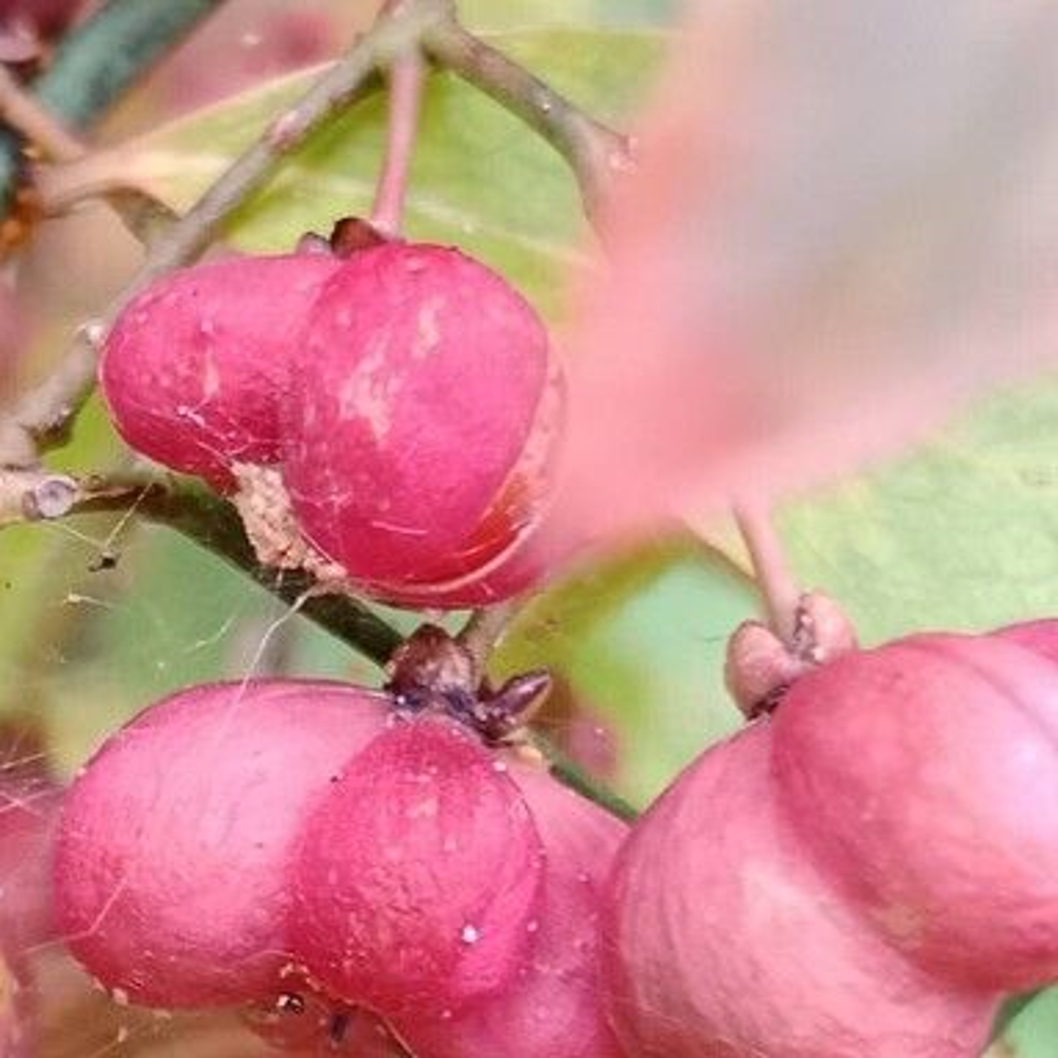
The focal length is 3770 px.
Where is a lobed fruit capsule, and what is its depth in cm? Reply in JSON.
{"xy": [346, 885], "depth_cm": 8.1}
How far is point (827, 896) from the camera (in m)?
0.077
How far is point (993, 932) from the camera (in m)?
0.076
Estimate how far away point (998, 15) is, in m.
0.063
